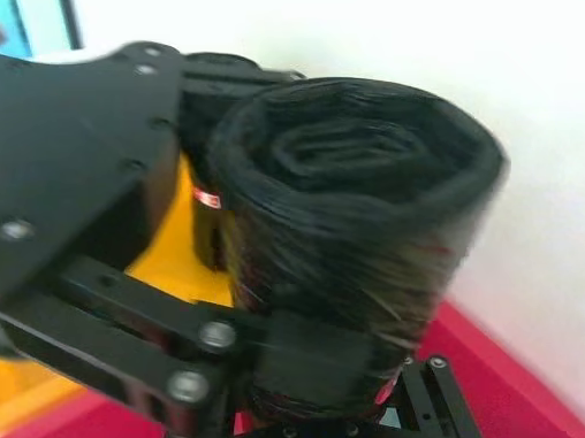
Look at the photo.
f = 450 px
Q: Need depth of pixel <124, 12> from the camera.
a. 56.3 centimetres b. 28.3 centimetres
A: a.
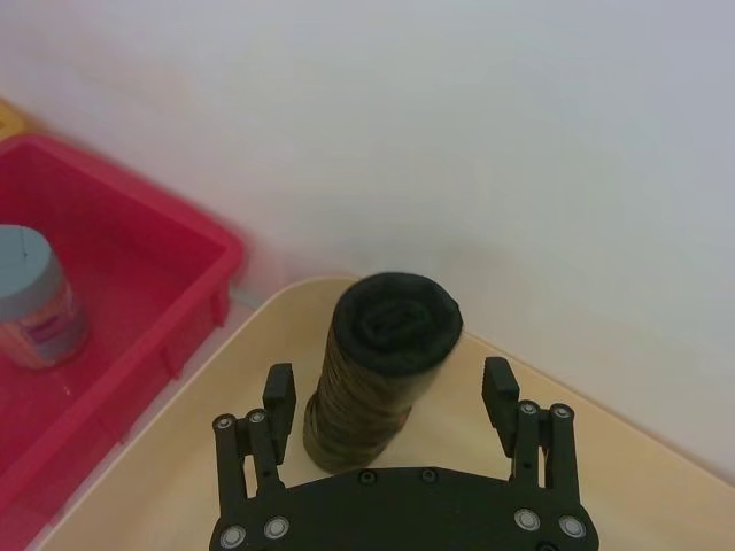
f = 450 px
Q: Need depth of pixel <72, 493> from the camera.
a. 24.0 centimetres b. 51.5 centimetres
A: a.
